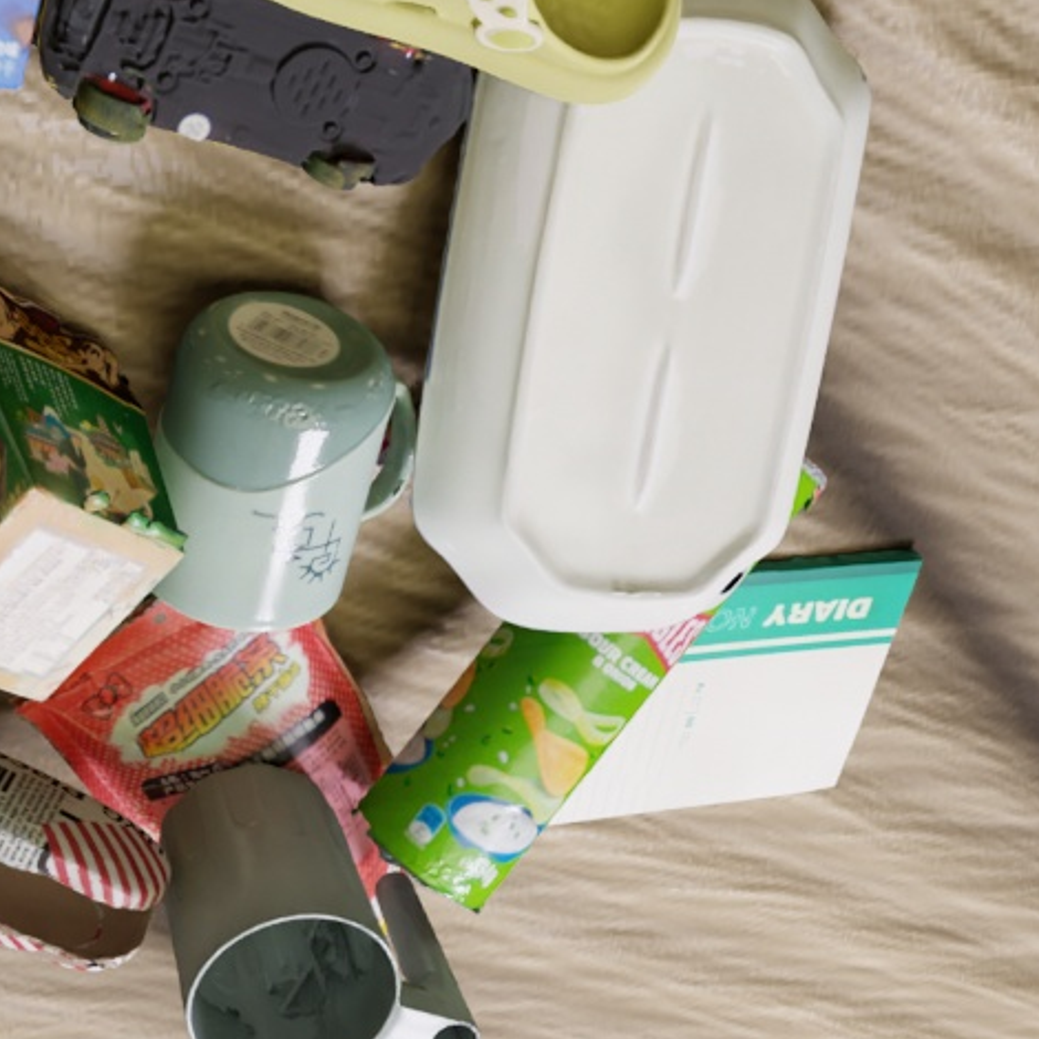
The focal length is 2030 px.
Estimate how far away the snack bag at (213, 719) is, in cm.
87.3
